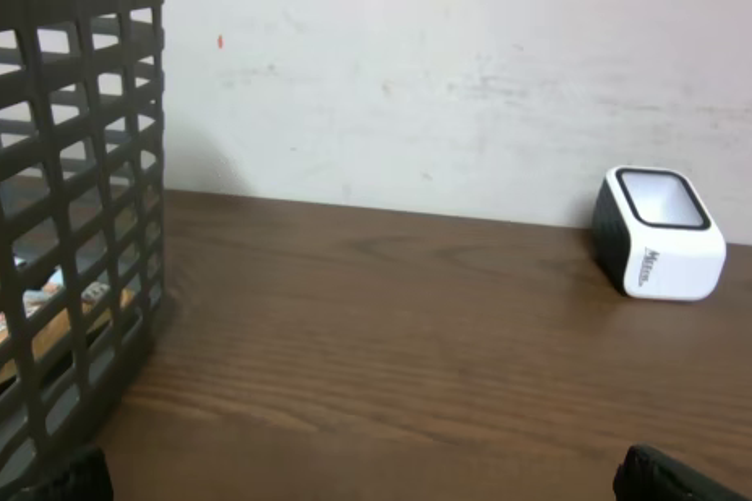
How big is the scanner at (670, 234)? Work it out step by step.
Real size ~ 12.2 cm
Edges: (589, 234), (722, 234)
Size in pixels = 722 - 589 = 133 px
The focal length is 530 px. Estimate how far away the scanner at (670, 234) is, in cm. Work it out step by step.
Depth = focal length * real size / size in pixels = 530 * 12.2 / 133 = 48.6 cm
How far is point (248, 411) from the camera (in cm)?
32.9
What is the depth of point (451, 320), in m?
0.429
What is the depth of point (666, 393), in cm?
37.0
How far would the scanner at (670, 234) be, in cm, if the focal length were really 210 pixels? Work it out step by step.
Depth = focal length * real size / size in pixels = 210 * 12.2 / 133 = 19.3 cm
